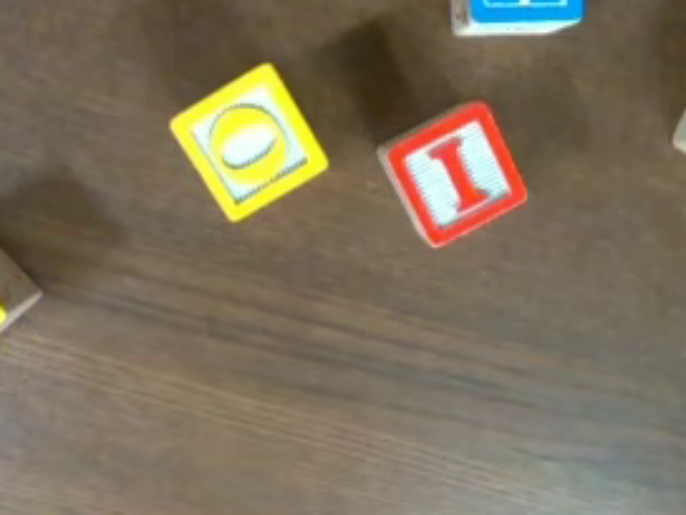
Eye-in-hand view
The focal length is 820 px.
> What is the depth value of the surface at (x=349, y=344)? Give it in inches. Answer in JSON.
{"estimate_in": 10.2}
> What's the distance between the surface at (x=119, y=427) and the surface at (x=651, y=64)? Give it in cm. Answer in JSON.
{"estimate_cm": 20.0}
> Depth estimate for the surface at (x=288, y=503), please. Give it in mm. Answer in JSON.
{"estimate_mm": 266}
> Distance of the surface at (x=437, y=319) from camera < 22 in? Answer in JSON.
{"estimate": true}
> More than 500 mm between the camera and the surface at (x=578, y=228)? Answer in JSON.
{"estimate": false}
